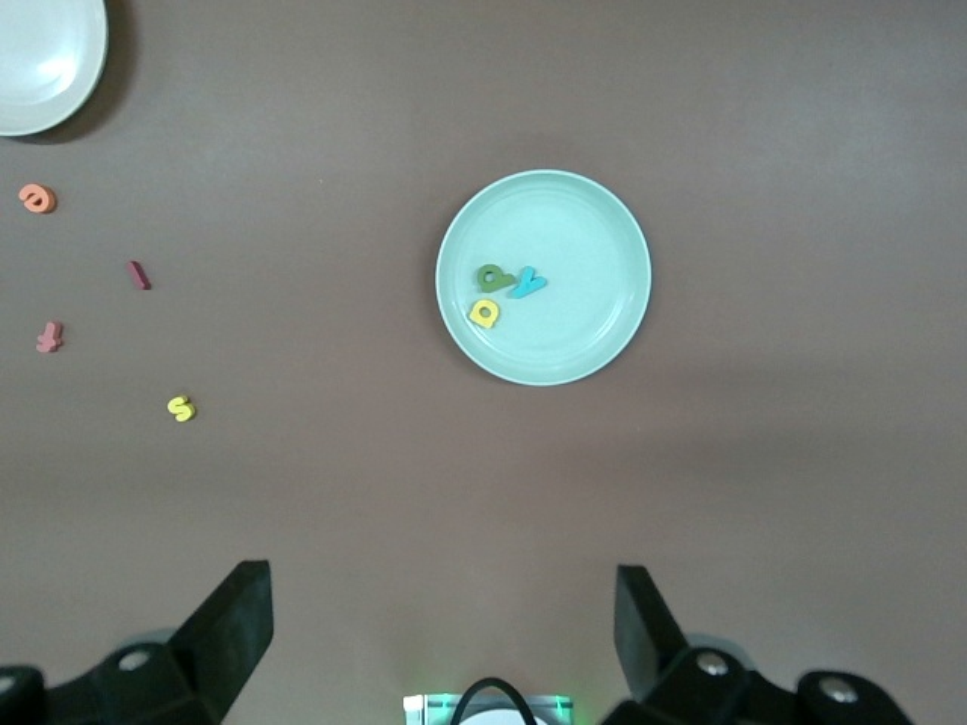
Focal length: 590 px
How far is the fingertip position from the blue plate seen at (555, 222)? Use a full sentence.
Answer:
From the fingertips, the distance to the blue plate comes to 437 mm.
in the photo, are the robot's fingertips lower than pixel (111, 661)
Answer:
No.
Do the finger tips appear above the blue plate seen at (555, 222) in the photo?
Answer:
No.
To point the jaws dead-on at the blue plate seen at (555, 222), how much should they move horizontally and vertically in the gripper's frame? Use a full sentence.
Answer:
The in-plane displacement from the gripper axis to the blue plate seen at (555, 222) amounts to 78 mm to the right and 147 mm up.
